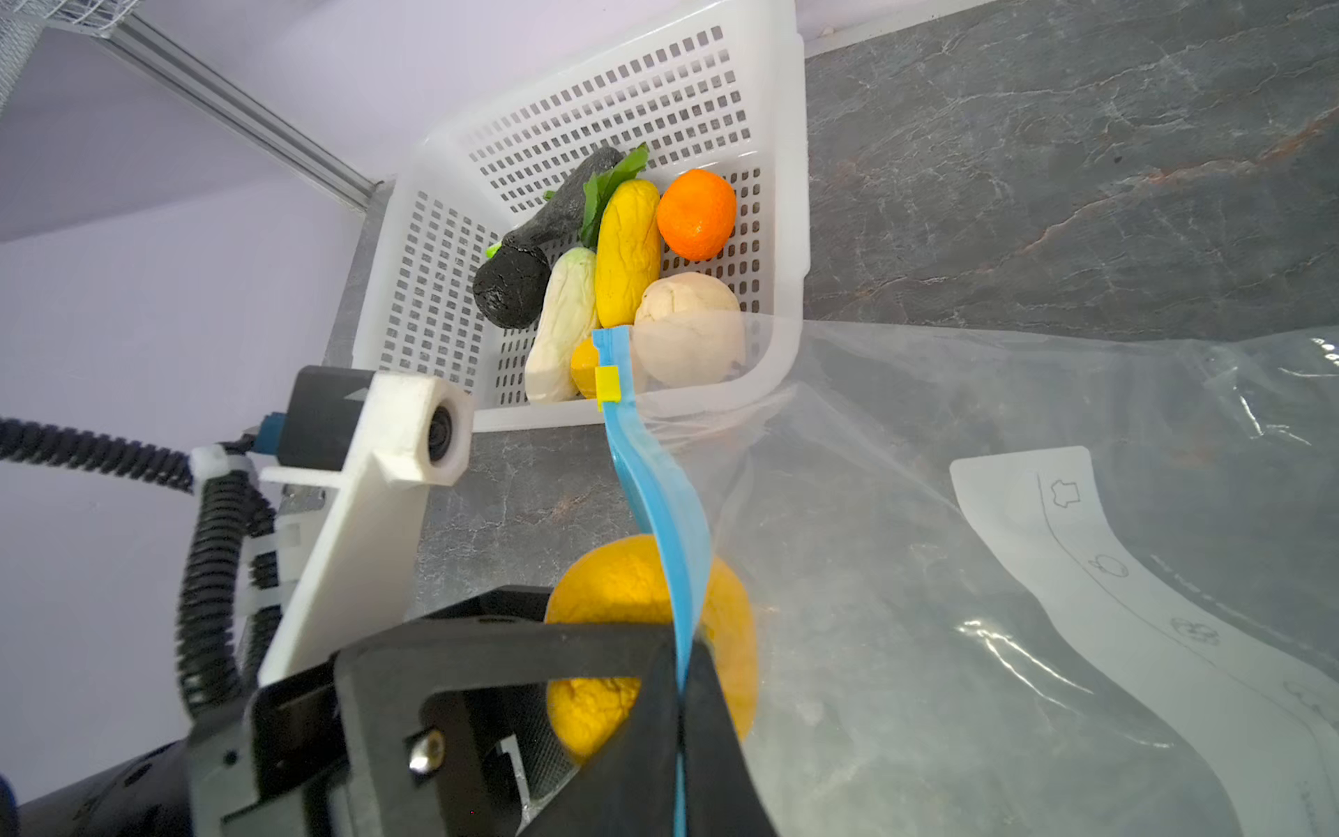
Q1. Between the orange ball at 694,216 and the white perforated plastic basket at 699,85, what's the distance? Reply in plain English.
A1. 8.7 centimeters

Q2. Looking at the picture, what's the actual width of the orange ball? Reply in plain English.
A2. It's about 5.6 centimeters across.

